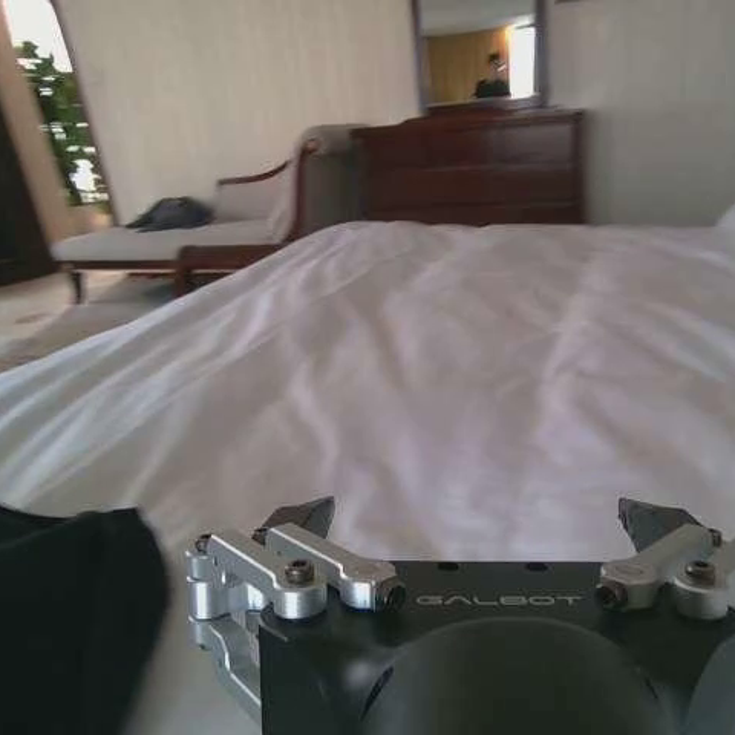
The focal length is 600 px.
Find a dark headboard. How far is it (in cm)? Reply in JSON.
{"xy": [503, 167], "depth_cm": 286.2}
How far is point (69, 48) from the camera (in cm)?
374.9
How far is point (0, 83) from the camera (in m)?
4.095
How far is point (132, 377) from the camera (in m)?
0.717
